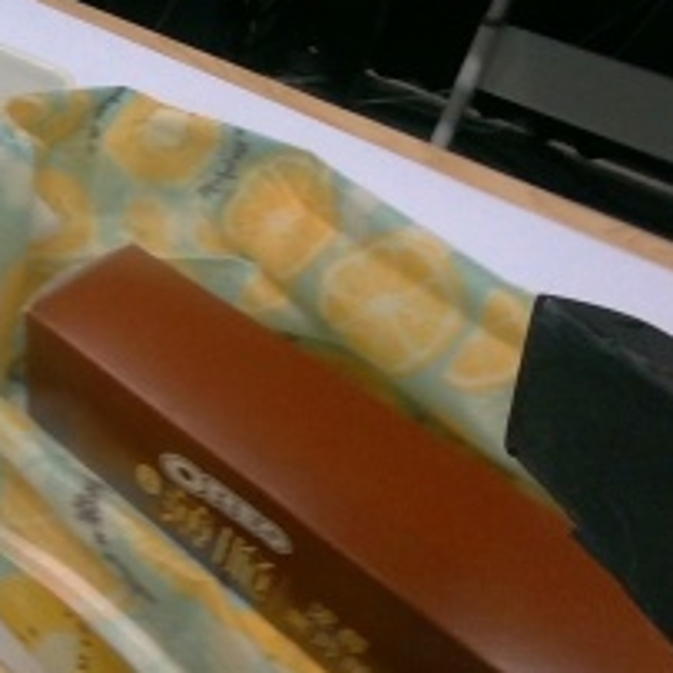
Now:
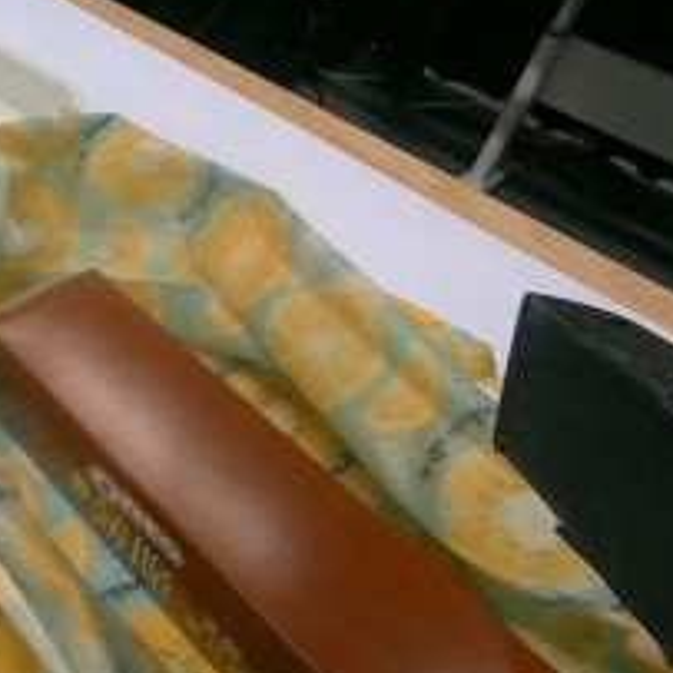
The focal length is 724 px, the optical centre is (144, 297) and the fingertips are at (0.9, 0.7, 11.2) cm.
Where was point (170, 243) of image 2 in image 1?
[195, 220]
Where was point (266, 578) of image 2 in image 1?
[391, 550]
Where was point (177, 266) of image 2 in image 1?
[205, 244]
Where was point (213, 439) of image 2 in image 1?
[300, 410]
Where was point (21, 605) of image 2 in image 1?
[111, 616]
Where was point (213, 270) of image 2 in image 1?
[248, 242]
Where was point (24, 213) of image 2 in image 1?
[44, 194]
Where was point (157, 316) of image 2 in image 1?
[207, 289]
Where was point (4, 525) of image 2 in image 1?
[112, 518]
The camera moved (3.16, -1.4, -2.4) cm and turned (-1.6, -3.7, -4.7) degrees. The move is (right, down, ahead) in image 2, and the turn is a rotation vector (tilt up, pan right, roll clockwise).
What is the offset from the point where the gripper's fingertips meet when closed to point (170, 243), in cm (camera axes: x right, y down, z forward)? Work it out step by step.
Same point in image 1: (195, 220)
Lens distortion: small
Without the rotation = (195, 220) rotated by (1.6, 3.7, 4.7) degrees = (250, 205)
Parallax in x = 250 − 170 = 80 px
Pixels from centre = 250 − 144 = 106 px
Depth = (focal length × move right − pixels from centre × move ahead) / parallax = (724 × 3.16 − 106 × (-2.4)) / 80 = (2287.84 − (-254.4)) / 80 = 2542.24 / 80 = 31.8 cm
Right of the camera = (x − centre x) × depth / focal length = (170 − 144) × 31.8 / 724 = 1.1 cm
Down from the camera = (y − centre y) × depth / focal length = (243 − 297) × 31.8 / 724 = -2.4 cm
Offset = (right, down, depth) − fingertips = (1.1, -2.4, 31.8) − (0.9, 0.7, 11.2) = (0.2, -3.1, 20.6) cm
Between the fingers? no
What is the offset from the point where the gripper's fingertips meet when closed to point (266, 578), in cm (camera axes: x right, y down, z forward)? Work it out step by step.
Same point in image 1: (391, 550)
Lens distortion: small
Without the rotation = (391, 550) rotated by (1.6, 3.7, 4.7) degrees = (420, 555)
Parallax in x = 420 − 266 = 154 px
Pixels from centre = 420 − 144 = 276 px
Depth = (focal length × move right − pixels from centre × move ahead) / parallax = (724 × 3.16 − 276 × (-2.4)) / 154 = (2287.84 − (-662.4)) / 154 = 2950.24 / 154 = 19.2 cm
Right of the camera = (x − centre x) × depth / focal length = (266 − 144) × 19.2 / 724 = 3.2 cm
Down from the camera = (y − centre y) × depth / focal length = (578 − 297) × 19.2 / 724 = 7.5 cm
Offset = (right, down, depth) − fingertips = (3.2, 7.5, 19.2) − (0.9, 0.7, 11.2) = (2.3, 6.8, 8.0) cm
Between the fingers? no
